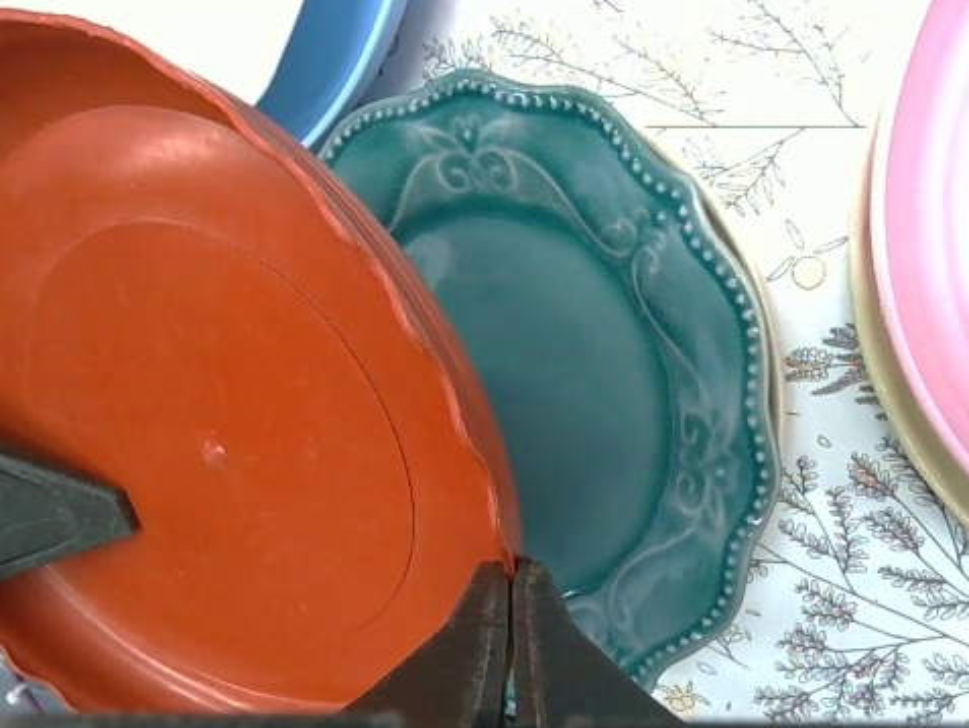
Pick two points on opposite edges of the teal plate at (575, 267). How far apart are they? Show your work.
True span ~ 17.1 cm
Opposite edges: (461, 71), (737, 604)
Span in the image = sqrt((737 - 461)**2 + (604 - 71)**2) = 600 px
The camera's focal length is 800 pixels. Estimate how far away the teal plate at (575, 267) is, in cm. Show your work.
Distance from the camera = focal length * true span / span in the image = 800 * 17.1 / 600 = 22.8 cm
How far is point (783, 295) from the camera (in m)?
0.229
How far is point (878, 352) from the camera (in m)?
0.203
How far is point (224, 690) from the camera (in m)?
0.214
